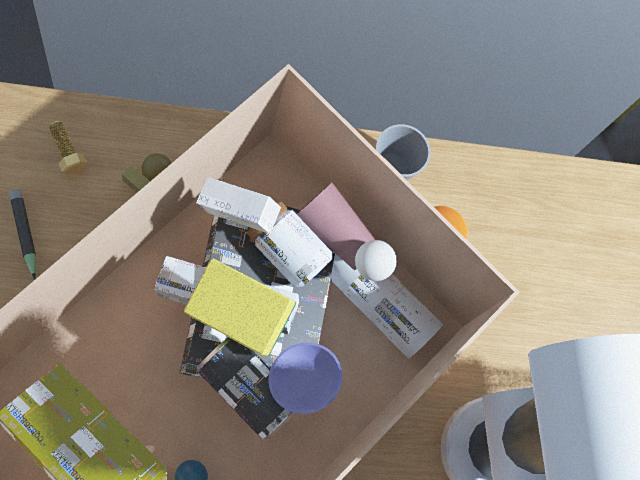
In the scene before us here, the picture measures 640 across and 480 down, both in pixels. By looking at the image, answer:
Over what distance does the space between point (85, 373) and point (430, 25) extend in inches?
31.60

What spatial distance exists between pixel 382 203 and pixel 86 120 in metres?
0.44

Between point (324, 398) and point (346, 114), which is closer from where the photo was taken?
point (324, 398)

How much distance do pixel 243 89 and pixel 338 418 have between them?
0.83m

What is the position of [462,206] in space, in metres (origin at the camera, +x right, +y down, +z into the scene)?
(0.209, -0.049, 1.473)

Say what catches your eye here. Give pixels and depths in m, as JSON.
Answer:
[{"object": "bottle", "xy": [388, 307], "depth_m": 1.345}]

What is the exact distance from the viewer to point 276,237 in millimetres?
1248

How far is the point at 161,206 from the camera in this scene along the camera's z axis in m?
1.29

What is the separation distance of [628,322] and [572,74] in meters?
0.54

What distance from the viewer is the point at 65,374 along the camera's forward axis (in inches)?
45.31

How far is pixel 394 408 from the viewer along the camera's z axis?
1246mm

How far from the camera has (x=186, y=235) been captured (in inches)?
54.94

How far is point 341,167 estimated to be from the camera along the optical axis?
1.35 m

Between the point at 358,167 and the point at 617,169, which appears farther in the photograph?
the point at 617,169

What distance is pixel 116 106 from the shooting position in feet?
4.71

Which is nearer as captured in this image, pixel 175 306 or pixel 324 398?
pixel 324 398

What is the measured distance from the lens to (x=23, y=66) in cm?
226.1

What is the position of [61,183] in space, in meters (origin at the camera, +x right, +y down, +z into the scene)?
(-0.358, -0.078, 1.392)
